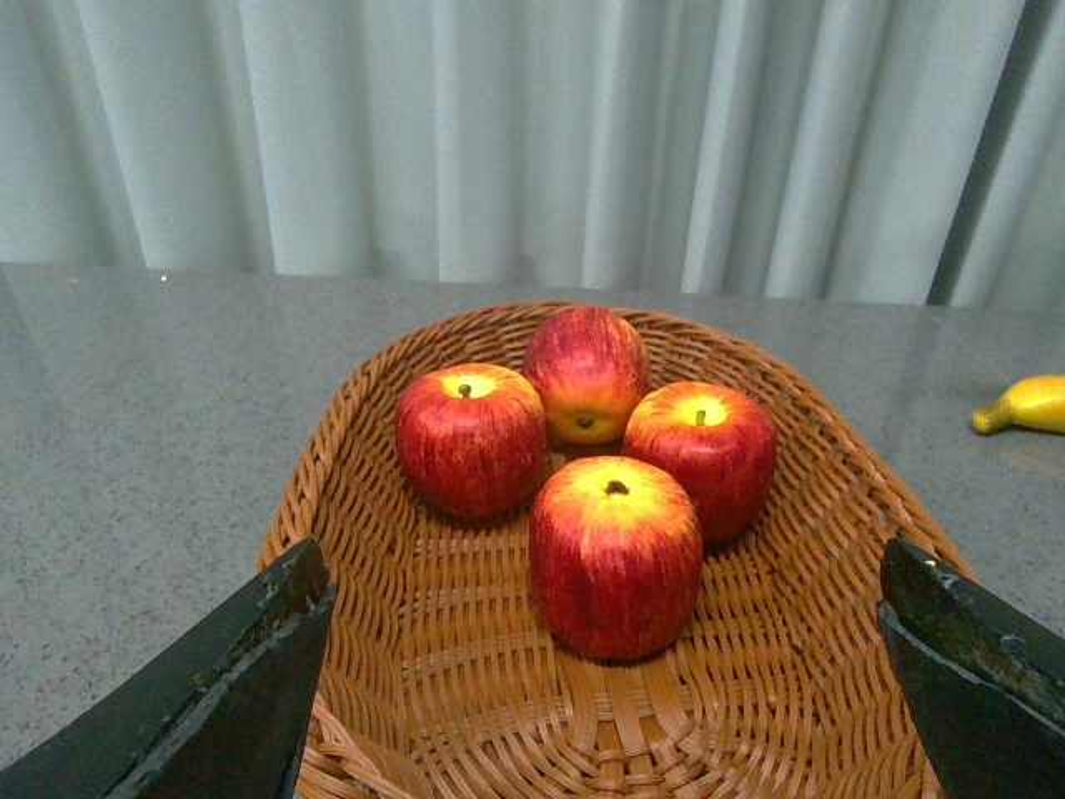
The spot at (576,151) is 12.0 cm above the countertop.
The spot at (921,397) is 0.0 cm above the countertop.
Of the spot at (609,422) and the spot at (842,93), the spot at (609,422) is lower.
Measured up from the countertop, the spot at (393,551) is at 2.0 cm.
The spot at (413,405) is 7.2 cm above the countertop.
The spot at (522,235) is 3.7 cm above the countertop.
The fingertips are 15.4 cm off the countertop.
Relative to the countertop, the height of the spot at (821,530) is 4.0 cm.
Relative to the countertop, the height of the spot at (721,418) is 7.6 cm.
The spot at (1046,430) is 0.0 cm above the countertop.
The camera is 22.3 cm above the countertop.
